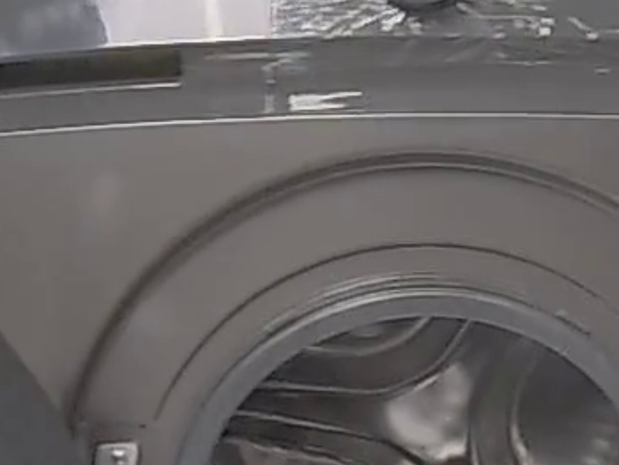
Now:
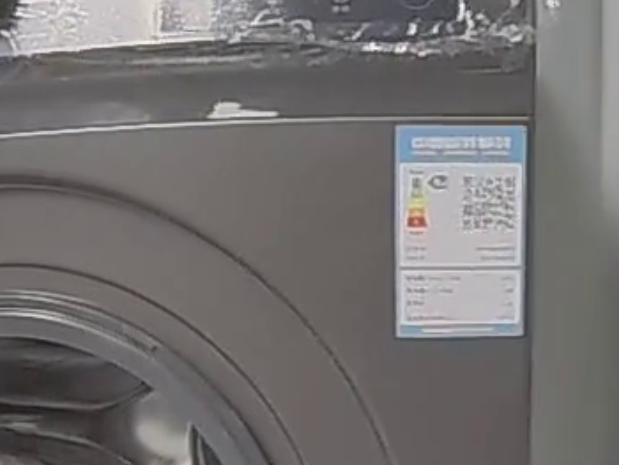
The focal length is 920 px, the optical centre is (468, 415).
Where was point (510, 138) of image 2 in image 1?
out of view
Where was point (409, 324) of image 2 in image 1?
out of view
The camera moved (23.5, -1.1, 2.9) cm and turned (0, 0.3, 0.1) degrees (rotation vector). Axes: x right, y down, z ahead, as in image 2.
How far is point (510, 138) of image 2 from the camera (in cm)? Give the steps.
Same point in image 1: out of view, so can't triangulate
Estimated depth ≈ 46.0 cm
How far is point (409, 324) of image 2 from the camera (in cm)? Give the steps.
Same point in image 1: out of view, so can't triangulate
Estimated depth ≈ 48.6 cm
